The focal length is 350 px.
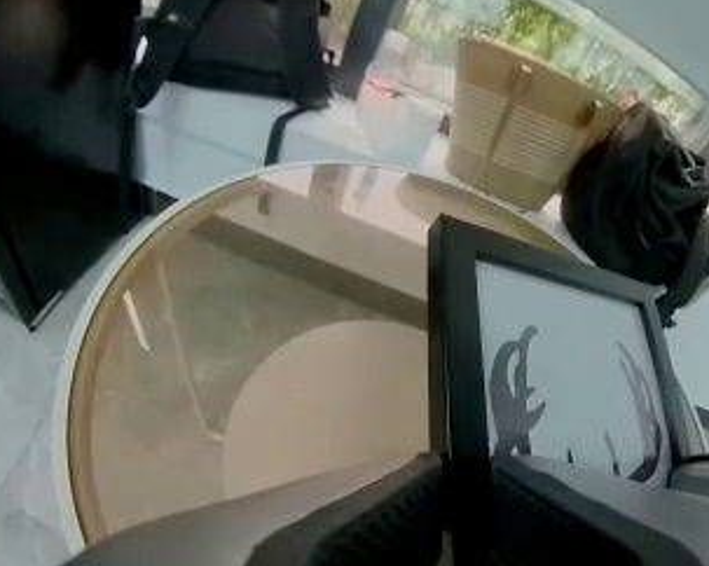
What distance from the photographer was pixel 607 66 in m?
0.721

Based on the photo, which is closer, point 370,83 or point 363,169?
point 363,169

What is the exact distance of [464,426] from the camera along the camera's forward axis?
0.345ft

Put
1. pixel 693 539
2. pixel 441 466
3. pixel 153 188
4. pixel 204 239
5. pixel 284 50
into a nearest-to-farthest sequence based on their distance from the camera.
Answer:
pixel 693 539
pixel 441 466
pixel 204 239
pixel 284 50
pixel 153 188

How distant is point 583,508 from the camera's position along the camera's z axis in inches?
2.30

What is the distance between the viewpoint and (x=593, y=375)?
0.391 feet

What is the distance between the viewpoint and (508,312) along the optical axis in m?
0.124

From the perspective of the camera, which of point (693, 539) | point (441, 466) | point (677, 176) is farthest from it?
point (677, 176)

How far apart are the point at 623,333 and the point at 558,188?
594 mm

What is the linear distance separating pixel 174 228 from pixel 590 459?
331mm

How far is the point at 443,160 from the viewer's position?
2.227 feet

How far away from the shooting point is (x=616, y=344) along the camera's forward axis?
0.413 feet

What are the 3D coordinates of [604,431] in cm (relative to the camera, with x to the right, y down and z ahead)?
(9.7, 6.2, 11.1)

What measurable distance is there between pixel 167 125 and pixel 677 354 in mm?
1295

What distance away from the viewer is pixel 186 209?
314 millimetres

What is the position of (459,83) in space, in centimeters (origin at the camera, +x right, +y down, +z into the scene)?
(17.1, -36.1, 55.9)

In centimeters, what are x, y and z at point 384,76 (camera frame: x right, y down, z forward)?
(3.9, -37.9, 59.6)

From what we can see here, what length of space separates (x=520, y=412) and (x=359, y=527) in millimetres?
72

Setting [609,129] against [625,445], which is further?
[609,129]

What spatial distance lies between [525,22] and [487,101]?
502 millimetres

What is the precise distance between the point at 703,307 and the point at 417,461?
2.849 ft

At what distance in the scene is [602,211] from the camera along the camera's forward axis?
50.2 centimetres
